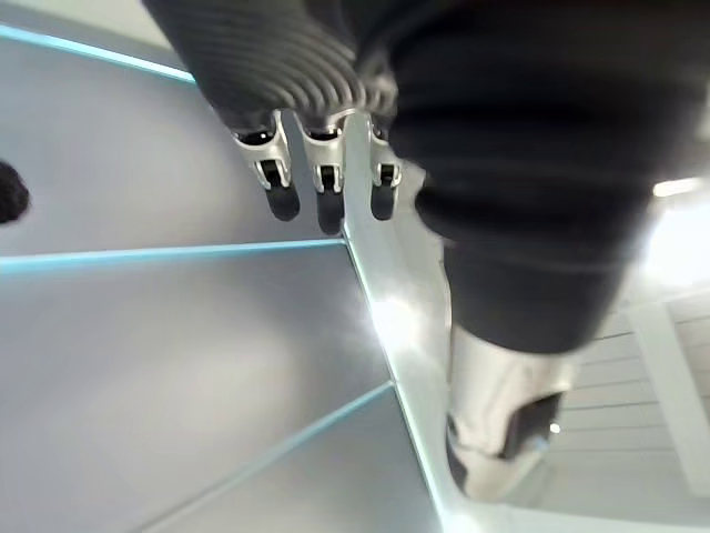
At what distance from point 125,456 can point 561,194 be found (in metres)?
0.907

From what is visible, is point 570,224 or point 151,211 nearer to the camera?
point 570,224

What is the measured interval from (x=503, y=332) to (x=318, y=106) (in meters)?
0.068

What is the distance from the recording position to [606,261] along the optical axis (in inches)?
1.93

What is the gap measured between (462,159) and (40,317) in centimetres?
89.7

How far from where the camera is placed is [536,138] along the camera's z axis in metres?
0.044

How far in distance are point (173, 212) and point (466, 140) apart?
3.231ft

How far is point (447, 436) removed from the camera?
7.8 cm

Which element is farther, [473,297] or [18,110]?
[18,110]

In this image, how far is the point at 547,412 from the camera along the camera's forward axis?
0.207ft

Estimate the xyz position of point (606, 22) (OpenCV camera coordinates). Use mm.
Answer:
(31, -32, 42)

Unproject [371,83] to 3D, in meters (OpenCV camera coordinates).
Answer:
(0.002, -0.039, 0.068)

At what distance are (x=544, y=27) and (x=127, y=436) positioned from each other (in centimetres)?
90.9

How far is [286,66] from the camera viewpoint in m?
0.071

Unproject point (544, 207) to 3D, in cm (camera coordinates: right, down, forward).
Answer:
(2.6, -1.0, 4.7)

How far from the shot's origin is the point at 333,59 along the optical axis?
0.217ft

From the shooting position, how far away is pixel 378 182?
157mm

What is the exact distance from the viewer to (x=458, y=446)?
2.92 inches

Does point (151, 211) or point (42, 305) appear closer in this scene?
point (42, 305)

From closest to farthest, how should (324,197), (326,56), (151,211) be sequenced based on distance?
(326,56)
(324,197)
(151,211)

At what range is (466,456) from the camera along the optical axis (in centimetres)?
7.4

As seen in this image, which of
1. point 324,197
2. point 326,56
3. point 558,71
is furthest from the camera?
point 324,197

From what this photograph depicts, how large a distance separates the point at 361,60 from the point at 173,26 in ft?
0.114
